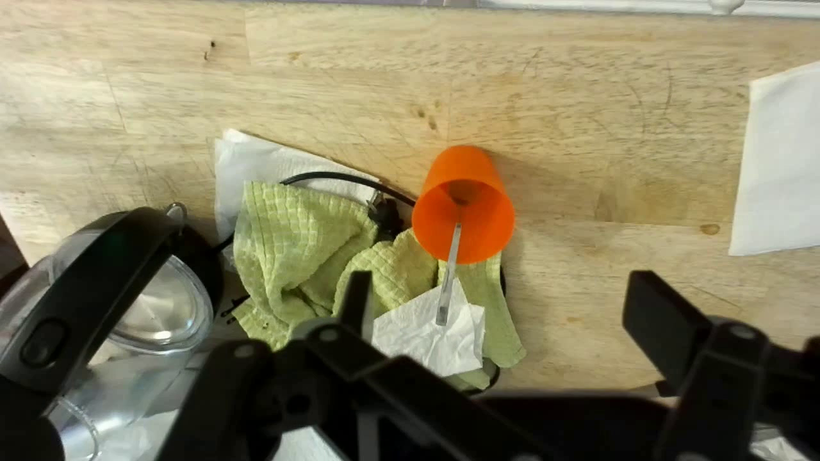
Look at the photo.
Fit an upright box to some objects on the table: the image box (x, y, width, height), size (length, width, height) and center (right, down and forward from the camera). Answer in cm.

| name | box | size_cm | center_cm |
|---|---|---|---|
| orange plastic cup | [412, 145, 102, 119] | [6.6, 6.6, 9.6] | [4.0, -3.0, 36.6] |

